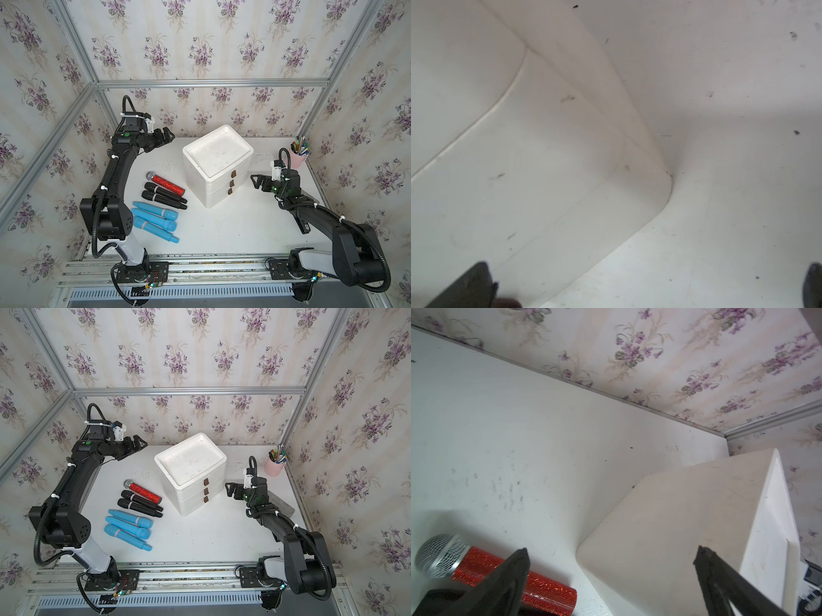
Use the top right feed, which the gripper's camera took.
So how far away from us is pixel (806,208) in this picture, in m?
~0.184m
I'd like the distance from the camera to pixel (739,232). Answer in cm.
~20.0cm
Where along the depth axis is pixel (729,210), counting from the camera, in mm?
~207mm
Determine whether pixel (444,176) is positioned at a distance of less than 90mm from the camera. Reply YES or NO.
NO
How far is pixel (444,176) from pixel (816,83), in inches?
~9.0in
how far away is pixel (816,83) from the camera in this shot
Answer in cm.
~20.4cm
